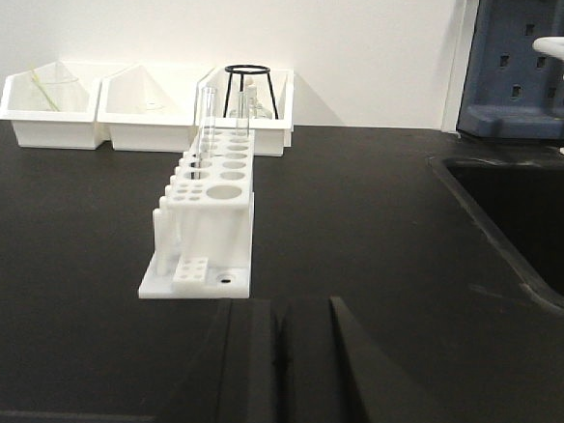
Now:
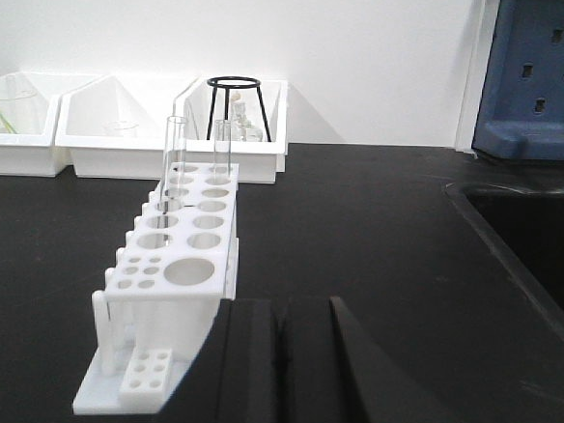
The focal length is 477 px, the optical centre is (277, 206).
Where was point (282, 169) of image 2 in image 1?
[289, 144]
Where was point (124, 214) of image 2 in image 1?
[158, 177]
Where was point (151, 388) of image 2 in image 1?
[195, 279]
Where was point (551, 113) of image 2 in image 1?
[526, 98]
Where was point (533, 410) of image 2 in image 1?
[476, 301]
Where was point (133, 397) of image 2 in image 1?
[182, 284]
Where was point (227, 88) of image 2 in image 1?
[242, 74]
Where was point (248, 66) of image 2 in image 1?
[258, 57]
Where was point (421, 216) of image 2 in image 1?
[406, 180]
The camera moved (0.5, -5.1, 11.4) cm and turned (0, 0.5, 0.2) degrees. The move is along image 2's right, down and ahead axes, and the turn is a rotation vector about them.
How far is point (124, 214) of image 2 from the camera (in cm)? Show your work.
In image 1: (158, 177)
Lens distortion: small
Corrected for the turn = (158, 177) rotated by (0, -0.5, -0.2) degrees = (153, 177)
Shift in y = 177 - 214 = -37 px
Pixels from centre = 177 - 206 = -29 px
Depth = (focal length · move down - pixels from centre · move ahead) / shift = (477 · (-5.1) - (-29) · 11.4) / (-37) = (-2432.7 - (-330.6)) / (-37) = -2102.1 / (-37) = 56.8 cm
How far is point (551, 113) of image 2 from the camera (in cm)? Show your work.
In image 1: (526, 98)
Lens distortion: small
Corrected for the turn = (526, 98) rotated by (0, -0.5, -0.2) degrees = (520, 98)
Shift in x = 520 - 551 = -31 px
Pixels from centre = 520 - 277 = 243 px
Depth = (focal length · move right - pixels from centre · move ahead) / shift = (477 · 0.5 - 243 · 11.4) / (-31) = (238.5 - 2770.2) / (-31) = -2531.7 / (-31) = 81.7 cm
